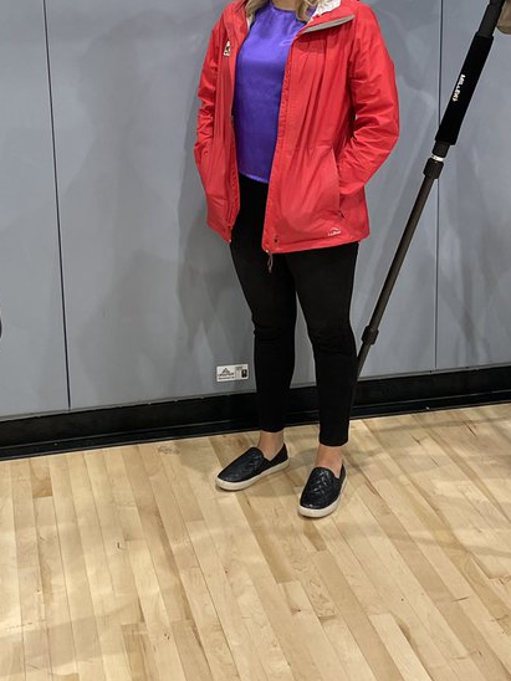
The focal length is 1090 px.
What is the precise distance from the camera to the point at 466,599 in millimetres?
2601

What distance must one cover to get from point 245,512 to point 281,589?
0.34m

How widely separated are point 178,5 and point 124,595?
60.0 inches

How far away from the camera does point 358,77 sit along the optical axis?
8.70 feet

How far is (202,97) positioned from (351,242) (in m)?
0.55

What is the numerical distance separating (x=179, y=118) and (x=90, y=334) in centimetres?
68

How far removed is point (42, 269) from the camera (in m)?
3.05

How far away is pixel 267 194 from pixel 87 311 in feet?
2.30

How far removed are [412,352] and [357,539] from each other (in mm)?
768

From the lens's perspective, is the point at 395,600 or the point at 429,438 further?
the point at 429,438

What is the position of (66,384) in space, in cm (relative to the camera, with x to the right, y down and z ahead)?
(-55, 13, 319)

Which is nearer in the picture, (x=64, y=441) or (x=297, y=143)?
(x=297, y=143)

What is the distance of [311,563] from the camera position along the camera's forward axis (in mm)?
2727

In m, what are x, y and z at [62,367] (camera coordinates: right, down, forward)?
(-0.56, 0.07, 3.17)

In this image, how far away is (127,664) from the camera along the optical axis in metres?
2.40

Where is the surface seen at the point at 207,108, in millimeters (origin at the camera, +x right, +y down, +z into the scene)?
(-126, -606, 2806)

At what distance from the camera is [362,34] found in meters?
2.63

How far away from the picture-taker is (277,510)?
9.68 ft

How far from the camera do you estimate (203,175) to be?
2.84m

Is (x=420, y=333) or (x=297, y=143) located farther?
(x=420, y=333)

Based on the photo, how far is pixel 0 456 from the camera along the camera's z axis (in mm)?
3226
